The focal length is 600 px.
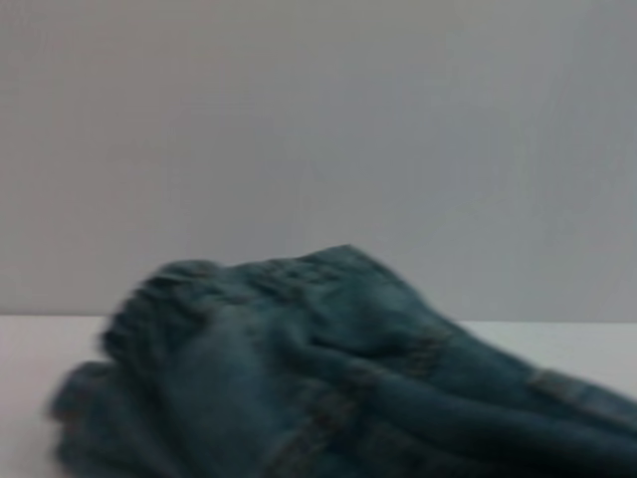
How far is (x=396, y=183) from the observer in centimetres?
46.5

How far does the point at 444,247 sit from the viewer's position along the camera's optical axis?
48.6cm

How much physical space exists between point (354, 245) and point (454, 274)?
0.288ft

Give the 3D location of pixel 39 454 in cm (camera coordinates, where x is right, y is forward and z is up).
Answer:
(-12.9, 29.0, -10.1)

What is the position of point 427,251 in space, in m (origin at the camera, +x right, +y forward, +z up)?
(0.092, 0.484, -0.007)

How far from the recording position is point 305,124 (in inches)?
17.34

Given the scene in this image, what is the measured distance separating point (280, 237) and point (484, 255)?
0.168m

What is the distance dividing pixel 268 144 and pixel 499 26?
7.45 inches

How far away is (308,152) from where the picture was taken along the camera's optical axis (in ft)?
1.464

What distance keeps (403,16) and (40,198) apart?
0.282 metres

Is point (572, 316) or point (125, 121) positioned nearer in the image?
point (125, 121)

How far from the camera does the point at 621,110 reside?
48.0 cm

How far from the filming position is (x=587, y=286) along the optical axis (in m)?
0.516

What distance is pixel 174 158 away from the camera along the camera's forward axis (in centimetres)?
42.9

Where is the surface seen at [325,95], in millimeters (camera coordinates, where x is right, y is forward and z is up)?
(10, 437, 106)

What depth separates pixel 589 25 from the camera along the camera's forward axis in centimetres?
45.7

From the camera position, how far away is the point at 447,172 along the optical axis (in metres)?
0.469

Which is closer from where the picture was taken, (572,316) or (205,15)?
(205,15)

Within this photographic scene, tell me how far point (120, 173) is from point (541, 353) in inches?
13.05

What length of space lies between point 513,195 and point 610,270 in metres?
0.115
